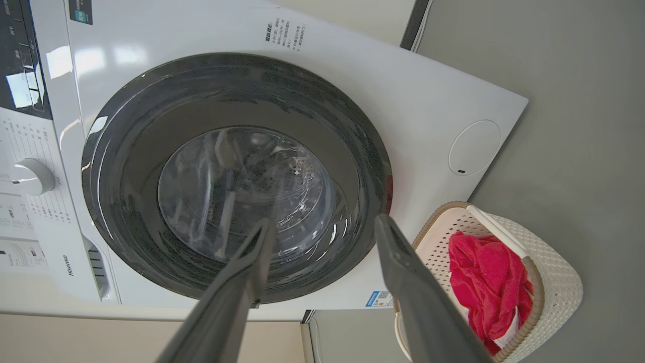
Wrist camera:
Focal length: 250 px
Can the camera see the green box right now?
No.

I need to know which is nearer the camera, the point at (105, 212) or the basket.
The basket.

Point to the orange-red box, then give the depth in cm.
Not found.

